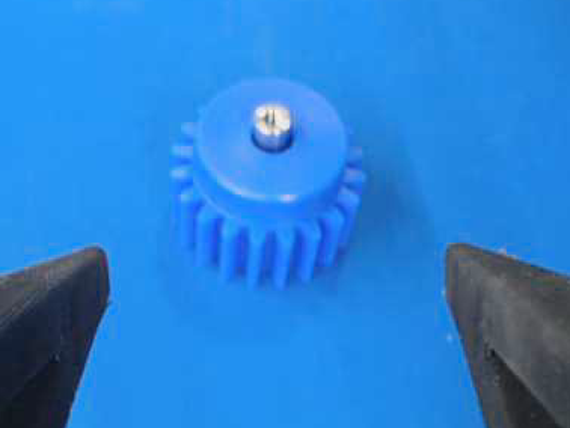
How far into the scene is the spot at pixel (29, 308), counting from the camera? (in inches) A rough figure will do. 5 inches
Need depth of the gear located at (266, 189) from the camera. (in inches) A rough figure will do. 12 inches
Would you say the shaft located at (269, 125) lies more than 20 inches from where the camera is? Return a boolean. false
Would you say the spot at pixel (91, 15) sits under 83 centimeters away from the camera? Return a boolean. true
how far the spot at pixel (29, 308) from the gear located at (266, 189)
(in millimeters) 185 millimeters
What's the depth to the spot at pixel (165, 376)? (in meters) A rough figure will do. 0.31 meters
